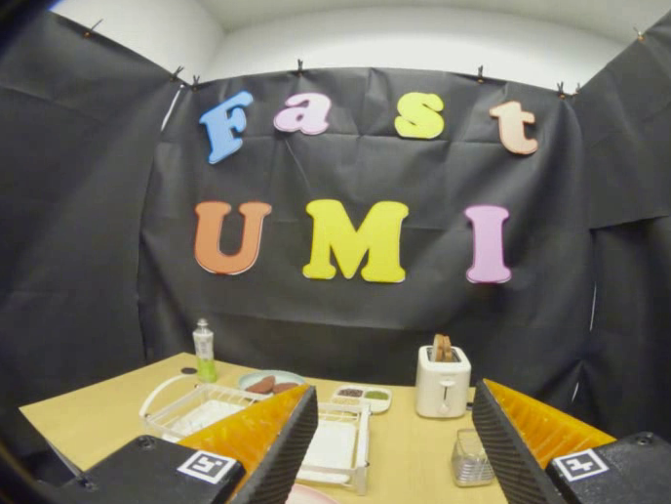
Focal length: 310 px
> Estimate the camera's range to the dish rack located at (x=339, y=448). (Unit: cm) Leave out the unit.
49.3
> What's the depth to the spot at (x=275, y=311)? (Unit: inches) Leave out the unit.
42.2
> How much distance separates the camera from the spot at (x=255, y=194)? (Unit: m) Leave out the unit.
1.132
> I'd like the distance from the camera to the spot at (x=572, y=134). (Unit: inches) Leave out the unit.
37.7
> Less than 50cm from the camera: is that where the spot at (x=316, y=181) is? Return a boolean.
false
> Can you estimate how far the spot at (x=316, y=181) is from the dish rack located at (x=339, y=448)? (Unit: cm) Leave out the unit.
94.6
